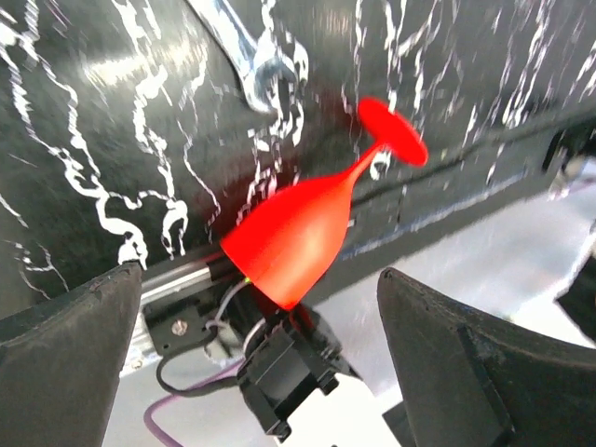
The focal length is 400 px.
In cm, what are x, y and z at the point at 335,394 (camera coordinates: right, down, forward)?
(2.4, 11.2, 26.4)

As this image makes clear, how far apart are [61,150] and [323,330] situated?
0.734 ft

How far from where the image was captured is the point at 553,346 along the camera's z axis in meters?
0.08

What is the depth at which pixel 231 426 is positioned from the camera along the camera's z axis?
21.19 inches

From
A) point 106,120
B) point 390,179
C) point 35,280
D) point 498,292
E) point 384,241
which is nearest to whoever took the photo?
point 106,120

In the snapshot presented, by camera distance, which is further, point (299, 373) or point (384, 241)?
point (384, 241)

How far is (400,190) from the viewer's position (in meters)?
0.47

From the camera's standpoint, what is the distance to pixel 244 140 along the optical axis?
31.3 cm

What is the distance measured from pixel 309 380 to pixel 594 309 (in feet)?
6.05

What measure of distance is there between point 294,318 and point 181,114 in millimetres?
172

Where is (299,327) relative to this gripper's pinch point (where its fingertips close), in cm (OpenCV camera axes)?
(1.6, 5.8, 15.3)

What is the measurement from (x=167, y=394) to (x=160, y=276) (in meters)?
0.17

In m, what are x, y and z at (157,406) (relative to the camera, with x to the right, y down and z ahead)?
(-0.140, 0.183, 0.388)

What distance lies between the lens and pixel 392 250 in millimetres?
523

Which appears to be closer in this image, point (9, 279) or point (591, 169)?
point (9, 279)

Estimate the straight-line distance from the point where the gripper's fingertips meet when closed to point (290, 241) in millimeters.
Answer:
152

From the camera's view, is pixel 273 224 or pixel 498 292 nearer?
pixel 273 224

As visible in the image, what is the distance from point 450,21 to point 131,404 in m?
0.48

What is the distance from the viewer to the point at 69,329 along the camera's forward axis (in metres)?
0.09

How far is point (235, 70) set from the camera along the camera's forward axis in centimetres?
27.8

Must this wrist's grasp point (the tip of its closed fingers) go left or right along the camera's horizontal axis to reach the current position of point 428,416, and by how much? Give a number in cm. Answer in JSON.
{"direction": "right", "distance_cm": 5.0}

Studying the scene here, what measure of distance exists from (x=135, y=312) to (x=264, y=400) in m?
0.17

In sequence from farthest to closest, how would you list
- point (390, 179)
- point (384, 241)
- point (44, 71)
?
1. point (384, 241)
2. point (390, 179)
3. point (44, 71)

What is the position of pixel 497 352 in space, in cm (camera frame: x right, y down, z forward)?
(3.7, 2.4, 7.8)

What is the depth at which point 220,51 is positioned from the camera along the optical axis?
0.27 meters

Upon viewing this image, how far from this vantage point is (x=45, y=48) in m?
0.21

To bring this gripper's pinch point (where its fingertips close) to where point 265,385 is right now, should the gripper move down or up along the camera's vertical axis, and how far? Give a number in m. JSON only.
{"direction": "down", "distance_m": 0.097}
